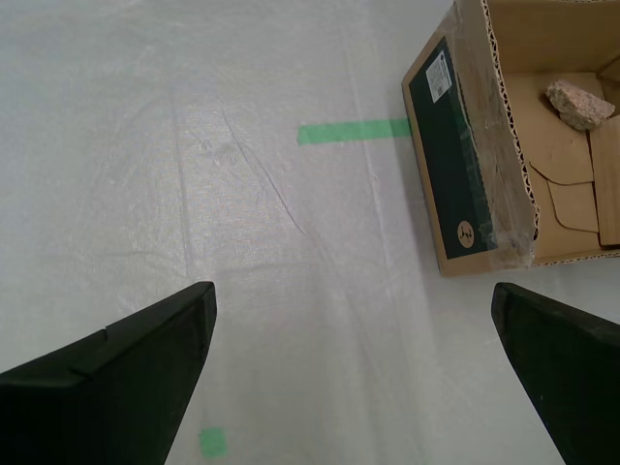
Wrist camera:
distance from camera to the spot at pixel 450,136, in centimetres? Use a full sentence.
Answer: The camera depth at the spot at pixel 450,136 is 30cm.
How much greater is the camera distance to the spot at pixel 533,423 than to the spot at pixel 506,112, in centimetres? Use a full sentence.
Answer: The spot at pixel 533,423 sits deeper in the scene than the spot at pixel 506,112, by 15cm.
what depth is the spot at pixel 356,364 at
Answer in centimetres. Use a full sentence.
Answer: The estimated depth of the spot at pixel 356,364 from the camera is 32cm.
Depth reading at the spot at pixel 265,30, in centimetres? Use a full sentence.
Answer: Relative to the camera, the spot at pixel 265,30 sits at a depth of 36cm.
Depth of the spot at pixel 411,312 from the viewer, in centimetres? Use a full sentence.
Answer: Relative to the camera, the spot at pixel 411,312 sits at a depth of 34cm.
Please compute the straight-line distance between the spot at pixel 154,146 and the spot at pixel 533,423. Answer in centimetres. Use a full sentence.
Answer: The segment joining the spot at pixel 154,146 and the spot at pixel 533,423 has a length of 41cm.
What's the distance to the spot at pixel 154,146 from the camera position, in centimetres? Use a full sentence.
Answer: From where the picture was taken, the spot at pixel 154,146 is about 32cm away.
